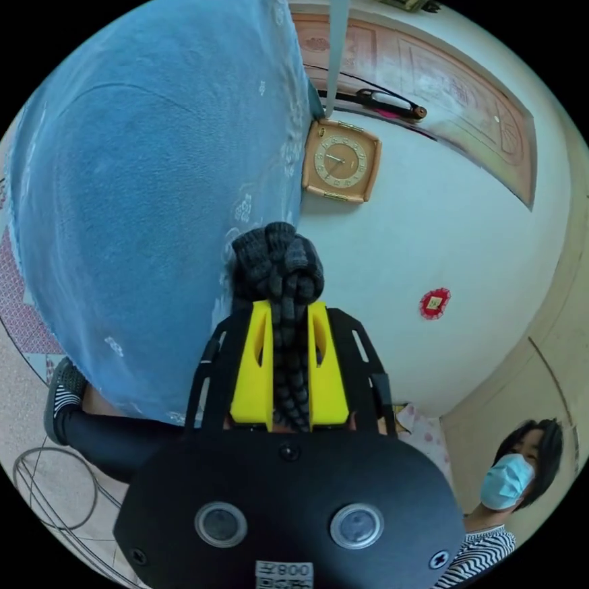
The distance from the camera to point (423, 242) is 119 cm.
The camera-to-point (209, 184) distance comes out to 17 cm.
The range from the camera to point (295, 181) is 81 cm.
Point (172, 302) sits 16 cm from the camera.
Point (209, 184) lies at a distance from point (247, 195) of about 13 cm.
